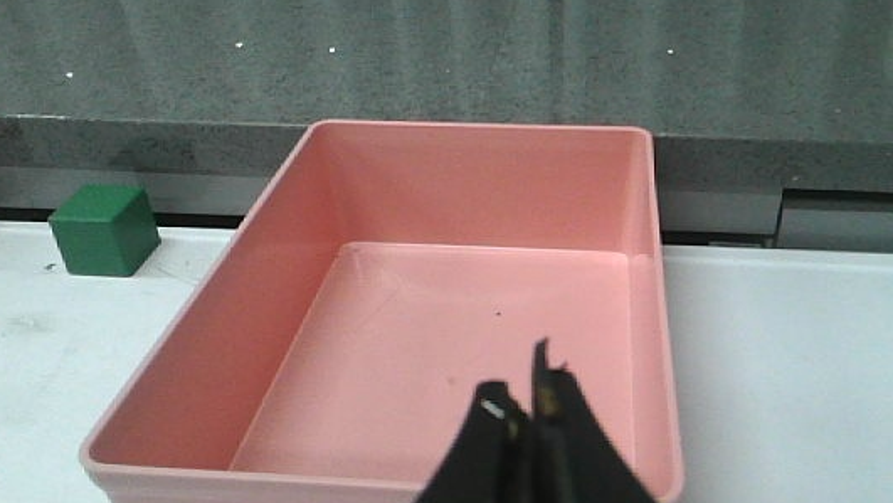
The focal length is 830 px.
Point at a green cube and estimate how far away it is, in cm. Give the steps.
Pixel: (103, 229)
Opposite edges: (104, 185), (104, 275)
Size in pixels = 275 − 185 = 90 px
True size ≈ 6.6 cm
Depth = focal length × true size / size in pixels = 830 × 6.6 / 90 = 60.9 cm
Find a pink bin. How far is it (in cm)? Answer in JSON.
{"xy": [285, 337], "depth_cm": 52.1}
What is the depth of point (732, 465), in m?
0.449
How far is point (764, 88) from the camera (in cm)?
65.0
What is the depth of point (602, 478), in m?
0.085
